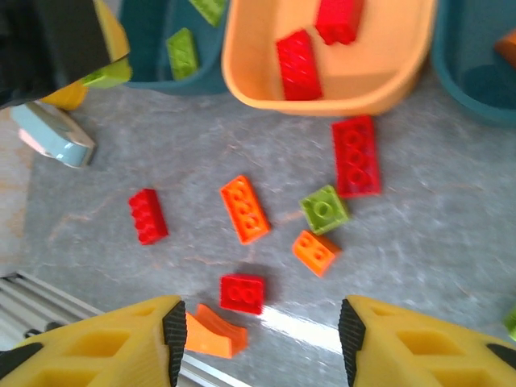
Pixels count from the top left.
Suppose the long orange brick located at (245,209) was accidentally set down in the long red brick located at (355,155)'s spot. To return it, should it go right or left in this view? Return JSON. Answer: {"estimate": "left"}
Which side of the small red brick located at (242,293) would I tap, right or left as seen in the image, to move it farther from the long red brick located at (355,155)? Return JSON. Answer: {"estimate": "right"}
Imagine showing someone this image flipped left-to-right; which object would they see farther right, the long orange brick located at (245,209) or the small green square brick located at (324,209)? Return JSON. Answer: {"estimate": "the long orange brick"}
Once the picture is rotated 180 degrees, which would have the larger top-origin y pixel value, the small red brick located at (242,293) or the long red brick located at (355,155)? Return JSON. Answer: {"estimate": "the long red brick"}
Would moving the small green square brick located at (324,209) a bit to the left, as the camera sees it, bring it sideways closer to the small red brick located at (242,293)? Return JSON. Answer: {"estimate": "yes"}
